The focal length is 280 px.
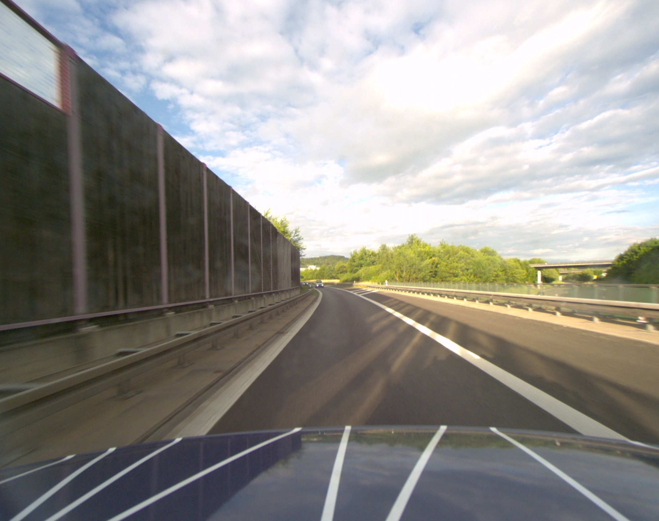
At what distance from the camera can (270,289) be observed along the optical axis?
15.9 m

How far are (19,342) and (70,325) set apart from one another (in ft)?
2.50

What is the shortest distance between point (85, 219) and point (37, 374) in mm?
2290

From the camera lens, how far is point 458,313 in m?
11.2

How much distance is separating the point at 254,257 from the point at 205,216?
470cm

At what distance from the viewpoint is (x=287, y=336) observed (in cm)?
876

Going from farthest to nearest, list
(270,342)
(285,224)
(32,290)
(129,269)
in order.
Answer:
(285,224), (270,342), (129,269), (32,290)

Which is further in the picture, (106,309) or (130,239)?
(130,239)

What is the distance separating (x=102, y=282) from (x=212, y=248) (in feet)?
13.4

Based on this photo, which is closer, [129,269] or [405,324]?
[129,269]

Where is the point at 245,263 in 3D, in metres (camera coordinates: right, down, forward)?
(-3.40, 0.17, 11.96)

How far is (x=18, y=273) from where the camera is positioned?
147 inches

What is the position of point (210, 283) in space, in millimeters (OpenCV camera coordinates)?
(-3510, 718, 8718)

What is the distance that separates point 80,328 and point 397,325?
26.3ft

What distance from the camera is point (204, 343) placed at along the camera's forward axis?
5328mm

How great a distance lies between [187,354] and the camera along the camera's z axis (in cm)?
480

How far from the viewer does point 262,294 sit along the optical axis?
46.4ft

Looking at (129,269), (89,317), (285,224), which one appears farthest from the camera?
(285,224)

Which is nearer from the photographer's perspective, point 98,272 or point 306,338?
point 98,272

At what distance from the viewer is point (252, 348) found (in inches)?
282

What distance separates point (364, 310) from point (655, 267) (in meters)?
62.6

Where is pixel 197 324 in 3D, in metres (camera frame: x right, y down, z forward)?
(-3.42, 1.71, 7.57)

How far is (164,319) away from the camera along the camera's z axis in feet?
20.9
